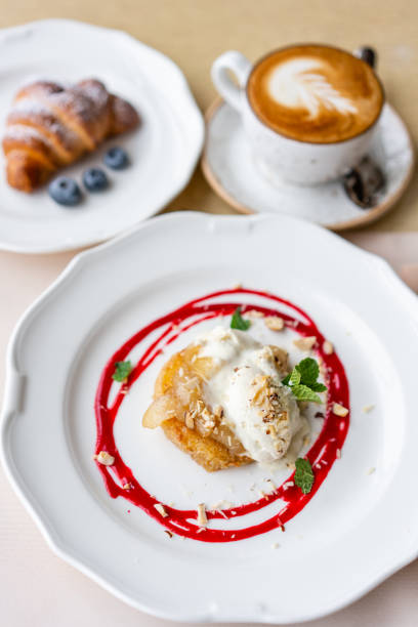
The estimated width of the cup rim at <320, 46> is 96 mm.
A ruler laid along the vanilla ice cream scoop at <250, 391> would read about 83 mm.
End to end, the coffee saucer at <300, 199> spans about 145 mm.
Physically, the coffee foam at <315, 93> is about 90 mm in length.
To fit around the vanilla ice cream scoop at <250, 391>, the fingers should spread 48 mm.
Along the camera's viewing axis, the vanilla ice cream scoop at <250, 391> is 554 mm out.
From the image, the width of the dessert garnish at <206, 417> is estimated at 148 mm.
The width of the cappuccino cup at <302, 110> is 97 mm.
